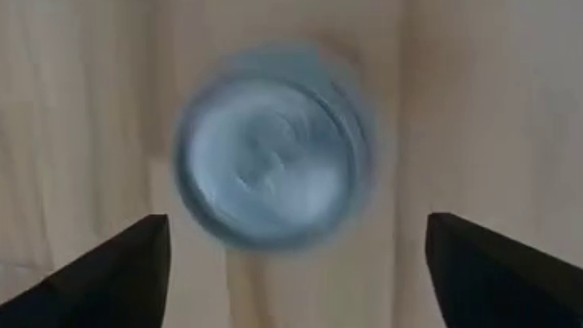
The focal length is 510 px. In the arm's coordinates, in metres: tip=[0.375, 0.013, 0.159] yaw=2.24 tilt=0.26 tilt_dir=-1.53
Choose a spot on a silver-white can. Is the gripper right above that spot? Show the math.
Silver-white can: pixel (276, 142)
Where the gripper would land: (309, 193)
Offset right in the picture ≈ -0.009 m
Offset up in the picture ≈ 0.015 m
Picture right, in the arm's axes = (cos(yaw), sin(yaw)) = (cos(2.24), sin(2.24)) = (-0.620, 0.784)
Picture up, in the arm's axes = (-sin(yaw), cos(yaw)) = (-0.784, -0.620)
Move = offset right × picture right + offset up × picture up = -0.009 × (-0.620, 0.784) + 0.015 × (-0.784, -0.620) = (-0.006, -0.016) m
New position = tip + move = (0.375, 0.013) + (-0.006, -0.016) = (0.369, -0.003) m
Distance to move = √((-0.006)² + (-0.016)²) = 0.017 m
Lined up (within 0.02 m)? 0.017 < 0.02, so yes
